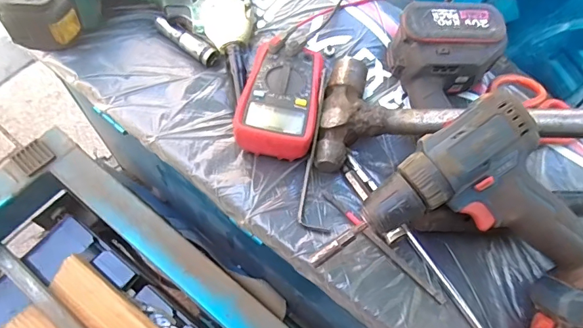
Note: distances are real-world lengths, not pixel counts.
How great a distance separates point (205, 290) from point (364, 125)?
294 mm

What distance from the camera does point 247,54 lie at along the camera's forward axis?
49.1 centimetres

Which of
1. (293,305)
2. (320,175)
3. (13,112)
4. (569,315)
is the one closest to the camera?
(569,315)

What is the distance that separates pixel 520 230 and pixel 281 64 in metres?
0.277

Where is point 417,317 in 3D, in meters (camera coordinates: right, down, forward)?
(0.113, 0.137, 0.382)

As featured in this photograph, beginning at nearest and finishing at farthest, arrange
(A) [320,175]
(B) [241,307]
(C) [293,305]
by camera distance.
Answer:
(A) [320,175], (B) [241,307], (C) [293,305]

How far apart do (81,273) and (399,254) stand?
1.387ft

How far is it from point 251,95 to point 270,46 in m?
0.069

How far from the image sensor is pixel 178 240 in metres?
0.568

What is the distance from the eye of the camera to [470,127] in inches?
13.43

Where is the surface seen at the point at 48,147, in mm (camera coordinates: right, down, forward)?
(-337, -23, 602)

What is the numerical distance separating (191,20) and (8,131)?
97.5cm

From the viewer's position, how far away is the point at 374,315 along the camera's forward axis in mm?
381

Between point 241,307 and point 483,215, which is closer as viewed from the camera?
point 483,215

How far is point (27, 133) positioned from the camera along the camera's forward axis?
1189mm

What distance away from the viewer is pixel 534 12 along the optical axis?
935 mm

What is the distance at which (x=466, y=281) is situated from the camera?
39.7 centimetres

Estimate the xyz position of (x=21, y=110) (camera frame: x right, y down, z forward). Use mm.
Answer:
(-755, -149, 1216)

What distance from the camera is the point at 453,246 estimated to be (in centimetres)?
41.1

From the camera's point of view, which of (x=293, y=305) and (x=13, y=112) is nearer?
(x=293, y=305)

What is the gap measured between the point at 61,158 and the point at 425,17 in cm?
50.4

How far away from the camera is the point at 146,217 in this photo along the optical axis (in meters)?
0.573

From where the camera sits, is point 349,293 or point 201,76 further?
point 201,76
